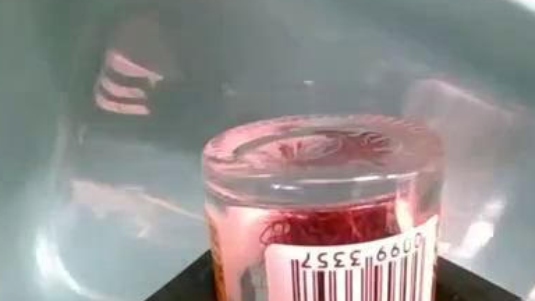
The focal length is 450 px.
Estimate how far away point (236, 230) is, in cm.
7.4
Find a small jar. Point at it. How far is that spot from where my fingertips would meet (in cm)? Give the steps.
Where the fingertips would meet: at (321, 264), depth ≈ 10.9 cm
Small jar: at (323, 181), depth ≈ 6.8 cm
Ahead = object depth − fingertip depth = 6.8 − 10.9 = -4.1 cm
Right of the fingertips ≈ -0.4 cm
Down from the fingertips ≈ -1.9 cm
Distance = √(ahead² + right² + down²) = √((-4.1)² + (-0.4)² + (-1.9)²) = 4.5 cm
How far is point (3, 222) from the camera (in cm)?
13.7
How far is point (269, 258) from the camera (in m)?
0.071
